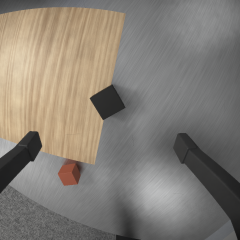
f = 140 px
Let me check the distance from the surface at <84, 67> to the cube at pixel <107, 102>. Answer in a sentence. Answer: It's about 6.6 cm.
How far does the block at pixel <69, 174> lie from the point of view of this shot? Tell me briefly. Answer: Looks like 20.6 cm.
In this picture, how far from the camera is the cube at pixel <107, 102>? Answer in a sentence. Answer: I'd say 17.1 cm.
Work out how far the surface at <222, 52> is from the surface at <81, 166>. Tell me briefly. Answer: About 33.2 cm, straight-line.
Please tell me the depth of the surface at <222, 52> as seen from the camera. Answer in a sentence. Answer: Its depth is about 18.8 cm.
